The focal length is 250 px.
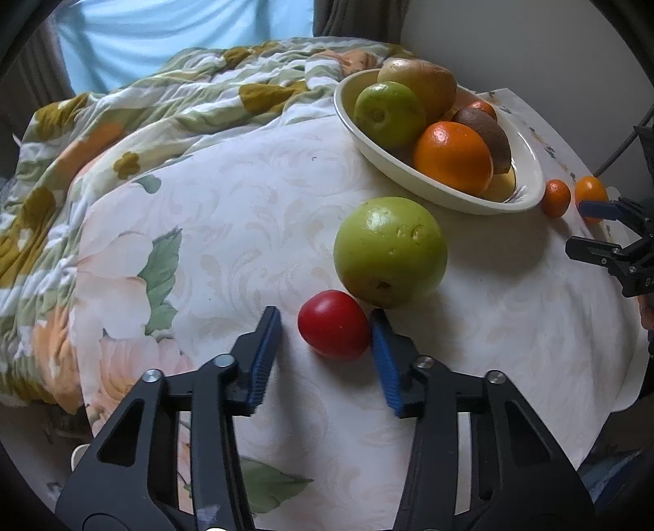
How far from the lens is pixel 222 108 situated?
1.551 ft

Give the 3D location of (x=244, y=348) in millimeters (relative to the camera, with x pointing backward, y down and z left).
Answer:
(-86, 37, 31)

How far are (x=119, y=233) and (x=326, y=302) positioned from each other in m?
0.165

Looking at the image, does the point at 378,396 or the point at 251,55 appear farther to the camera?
the point at 251,55

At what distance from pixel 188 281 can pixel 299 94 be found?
1.598 ft

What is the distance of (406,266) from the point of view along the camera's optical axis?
96 mm

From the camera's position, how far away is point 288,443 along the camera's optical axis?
0.095 m

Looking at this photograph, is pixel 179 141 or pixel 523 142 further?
pixel 179 141

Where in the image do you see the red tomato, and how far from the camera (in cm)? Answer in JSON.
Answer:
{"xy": [333, 325], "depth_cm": 10.2}

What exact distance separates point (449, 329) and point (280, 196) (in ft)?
0.441

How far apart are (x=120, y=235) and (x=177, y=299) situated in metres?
0.081

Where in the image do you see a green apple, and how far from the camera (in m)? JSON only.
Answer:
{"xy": [390, 251], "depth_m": 0.097}

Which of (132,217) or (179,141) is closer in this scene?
(132,217)

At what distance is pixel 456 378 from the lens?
7.0 cm

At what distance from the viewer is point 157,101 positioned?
49.8 cm

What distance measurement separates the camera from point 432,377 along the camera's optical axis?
68 mm

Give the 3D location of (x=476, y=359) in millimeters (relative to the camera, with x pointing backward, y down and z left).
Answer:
(-117, 64, -88)

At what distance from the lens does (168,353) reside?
4.37 inches

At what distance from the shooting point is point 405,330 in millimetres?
126
